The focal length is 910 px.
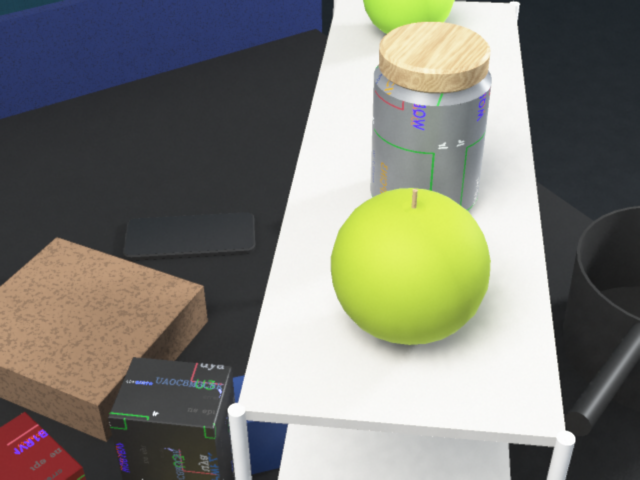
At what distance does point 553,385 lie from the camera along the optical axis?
453mm

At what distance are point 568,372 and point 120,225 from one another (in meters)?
0.570

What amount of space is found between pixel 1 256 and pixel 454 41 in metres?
0.755

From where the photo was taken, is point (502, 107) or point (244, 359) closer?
point (502, 107)

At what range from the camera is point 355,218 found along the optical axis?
45.4 cm

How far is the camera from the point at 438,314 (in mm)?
436

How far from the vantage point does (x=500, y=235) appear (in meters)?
0.548

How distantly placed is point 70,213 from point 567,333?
63.2cm

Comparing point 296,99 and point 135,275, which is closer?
point 135,275

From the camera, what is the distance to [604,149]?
2.586 m

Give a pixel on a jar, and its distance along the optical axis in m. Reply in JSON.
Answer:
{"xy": [430, 111], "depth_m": 0.502}

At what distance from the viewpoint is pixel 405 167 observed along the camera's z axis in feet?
1.737

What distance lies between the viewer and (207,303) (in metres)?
1.029

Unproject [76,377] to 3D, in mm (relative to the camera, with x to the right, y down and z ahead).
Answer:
(-233, 132, 870)

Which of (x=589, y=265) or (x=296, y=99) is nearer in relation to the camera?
(x=589, y=265)

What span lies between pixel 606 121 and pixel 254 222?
1.850 metres

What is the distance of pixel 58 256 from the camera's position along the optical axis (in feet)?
3.322

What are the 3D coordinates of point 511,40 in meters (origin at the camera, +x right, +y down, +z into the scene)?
(0.159, -0.165, 0.751)
